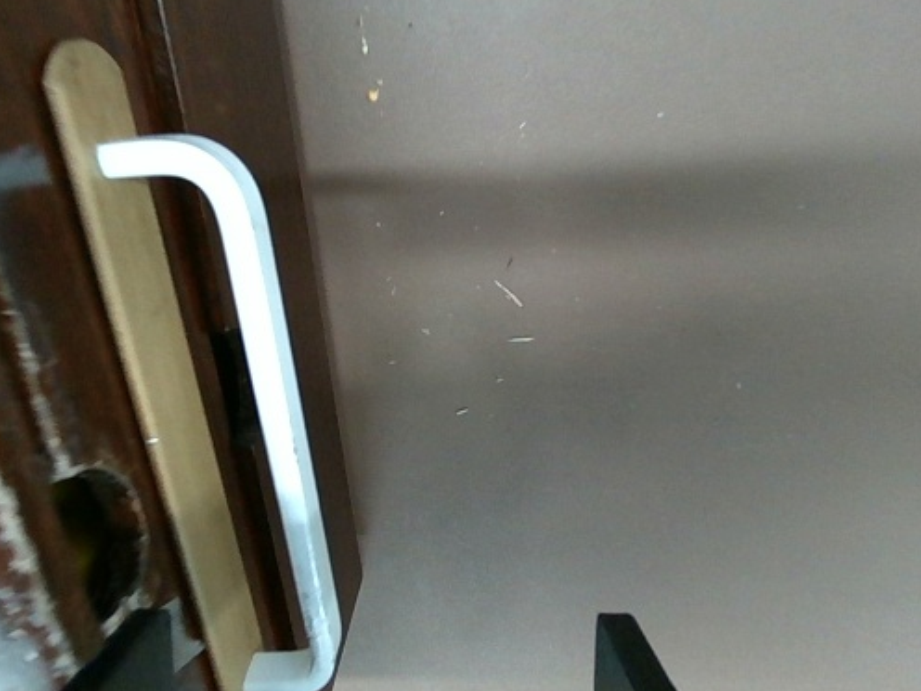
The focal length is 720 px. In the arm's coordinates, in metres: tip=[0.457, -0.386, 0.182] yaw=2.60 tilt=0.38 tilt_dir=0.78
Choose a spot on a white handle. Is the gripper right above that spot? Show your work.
White handle: at (281, 675)
Going straight down, the gripper lands at: (444, 314)
Error right in the image ≈ -0.039 m
Error up in the image ≈ -0.053 m
Image right, in the arm's axes = (cos(yaw), sin(yaw)) = (cos(2.60), sin(2.60)) = (-0.857, 0.516)
Image up, in the arm's axes = (-sin(yaw), cos(yaw)) = (-0.516, -0.857)
Move = error right * image right + error up * image up = -0.039 * (-0.857, 0.516) + (-0.053) * (-0.516, -0.857) = (0.061, 0.025) m
Target = tip + move = (0.457, -0.386) + (0.061, 0.025) = (0.518, -0.361) m
Length of the move = sqrt(0.061^2 + 0.025^2) = 0.066 m
Lined up (within 0.02 m)? 0.066 >= 0.02, so no
